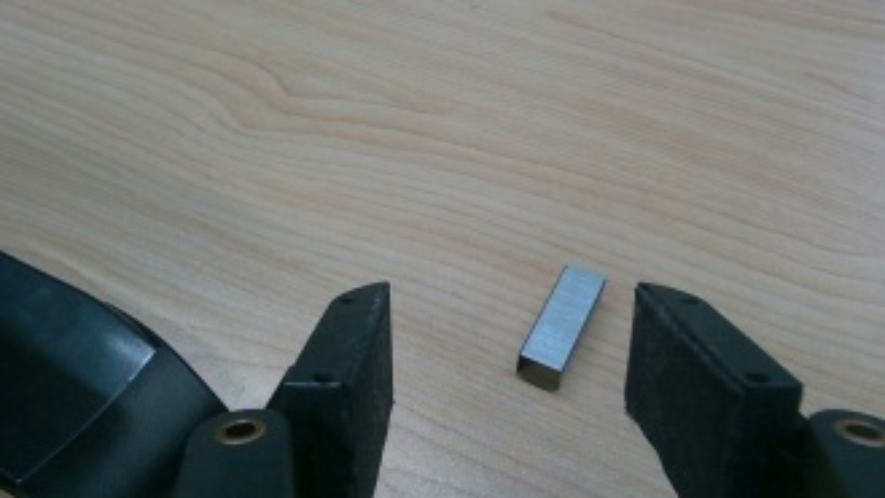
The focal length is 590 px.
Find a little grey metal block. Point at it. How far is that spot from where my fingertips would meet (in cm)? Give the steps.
Where the fingertips would meet: at (507, 324), depth: about 11.2 cm
Little grey metal block: at (547, 351), depth: about 15.7 cm
Forward = object depth - fingertip depth = 15.7 - 11.2 = 4.5 cm
Right of the fingertips: about 1.4 cm
Down from the fingertips: about 1.0 cm
Straight-line distance = sqrt(forward^2 + right^2 + down^2) = sqrt(4.5^2 + 1.4^2 + 1.0^2) = 4.8 cm
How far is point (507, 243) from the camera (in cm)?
19.2
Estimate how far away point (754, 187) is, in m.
0.204
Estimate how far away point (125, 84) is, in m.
0.253
